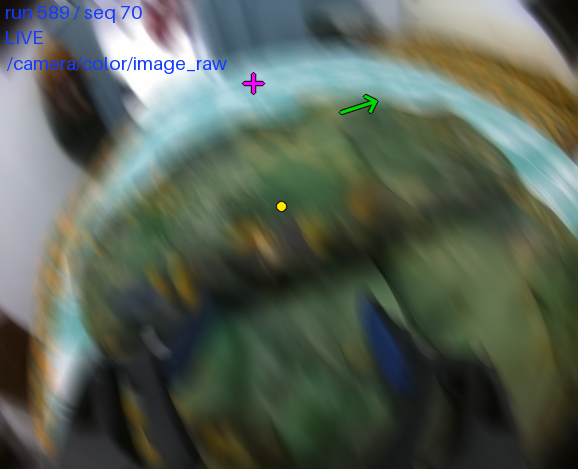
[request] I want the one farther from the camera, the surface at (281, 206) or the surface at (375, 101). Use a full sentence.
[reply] Depth comparison of the surface at (281, 206) and the surface at (375, 101): the farther is the surface at (375, 101).
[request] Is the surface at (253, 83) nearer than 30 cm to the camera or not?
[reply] No
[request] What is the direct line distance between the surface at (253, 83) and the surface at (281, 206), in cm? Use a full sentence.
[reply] The straight-line distance between the surface at (253, 83) and the surface at (281, 206) is 73.2 cm.
